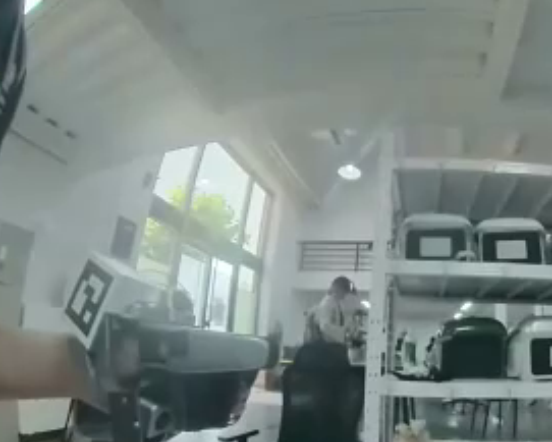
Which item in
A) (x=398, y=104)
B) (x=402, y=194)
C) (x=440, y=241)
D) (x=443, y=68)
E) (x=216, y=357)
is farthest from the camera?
(x=398, y=104)

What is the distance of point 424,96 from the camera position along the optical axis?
1897mm

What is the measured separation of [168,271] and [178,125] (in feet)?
7.74

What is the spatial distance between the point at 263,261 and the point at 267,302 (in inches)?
31.45

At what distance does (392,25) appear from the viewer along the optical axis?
162.7 cm

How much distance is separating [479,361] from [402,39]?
5.854 ft

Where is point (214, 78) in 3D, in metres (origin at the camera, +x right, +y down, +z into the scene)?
(-0.463, -0.979, 2.328)

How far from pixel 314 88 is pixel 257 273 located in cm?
451.2

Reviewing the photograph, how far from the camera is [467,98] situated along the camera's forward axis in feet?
5.78

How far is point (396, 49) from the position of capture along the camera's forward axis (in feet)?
5.76

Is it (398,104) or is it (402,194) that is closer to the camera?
(402,194)

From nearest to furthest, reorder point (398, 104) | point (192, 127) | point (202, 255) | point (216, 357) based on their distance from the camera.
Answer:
point (216, 357) → point (398, 104) → point (192, 127) → point (202, 255)

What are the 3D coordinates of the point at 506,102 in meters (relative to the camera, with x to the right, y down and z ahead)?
(1.281, -0.827, 1.556)

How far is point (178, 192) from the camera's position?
4.90m

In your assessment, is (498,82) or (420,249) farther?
(498,82)

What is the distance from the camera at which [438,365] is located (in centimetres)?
95.0

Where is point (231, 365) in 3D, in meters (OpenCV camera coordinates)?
(-0.039, 0.103, 0.226)

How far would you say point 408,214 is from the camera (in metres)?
1.48

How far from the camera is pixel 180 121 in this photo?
8.994 ft

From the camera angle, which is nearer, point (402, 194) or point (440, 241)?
point (440, 241)

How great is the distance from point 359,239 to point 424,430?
4942mm

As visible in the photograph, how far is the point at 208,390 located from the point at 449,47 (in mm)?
2041

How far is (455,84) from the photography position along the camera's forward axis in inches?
69.95
